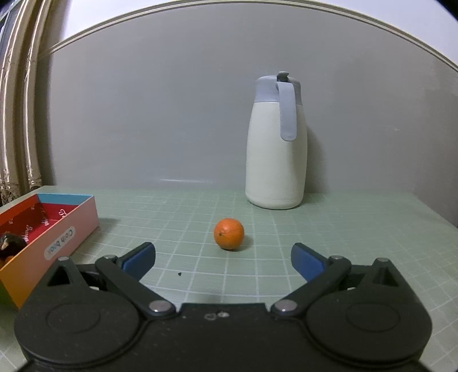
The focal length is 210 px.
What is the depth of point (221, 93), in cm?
48.8
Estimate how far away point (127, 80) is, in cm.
49.9
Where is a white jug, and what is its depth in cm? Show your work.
Pixel: (279, 159)
Endpoints: (247, 139), (307, 141)
Size in the image = sqrt((307 - 247)**2 + (141 - 139)**2) = 60 px
Physical size ~ 12.0 cm
Distance = focal length * physical size / size in the image = 210 * 12.0 / 60 = 42.0 cm
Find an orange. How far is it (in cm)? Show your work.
Pixel: (228, 233)
Endpoints: (213, 234), (244, 234)
Size in the image = 244 - 213 = 31 px
Physical size ~ 4.0 cm
Distance = focal length * physical size / size in the image = 210 * 4.0 / 31 = 27.1 cm
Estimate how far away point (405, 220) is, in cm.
34.4
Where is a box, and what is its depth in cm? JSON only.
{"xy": [53, 211], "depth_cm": 32.8}
